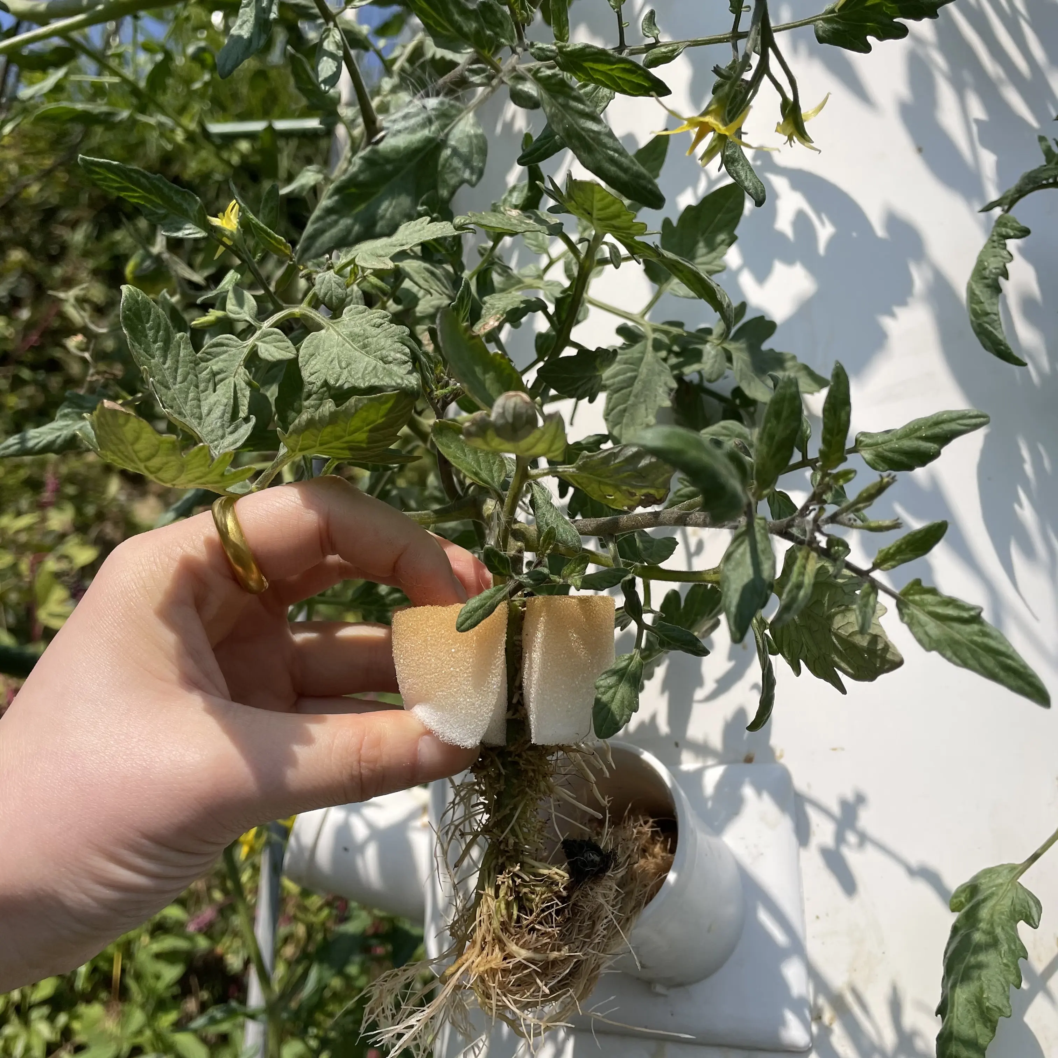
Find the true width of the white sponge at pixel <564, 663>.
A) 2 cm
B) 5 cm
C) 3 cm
A
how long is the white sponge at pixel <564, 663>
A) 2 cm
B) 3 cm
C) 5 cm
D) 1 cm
B
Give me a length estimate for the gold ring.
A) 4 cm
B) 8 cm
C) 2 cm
C
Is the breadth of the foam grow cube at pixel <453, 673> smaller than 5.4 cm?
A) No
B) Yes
B
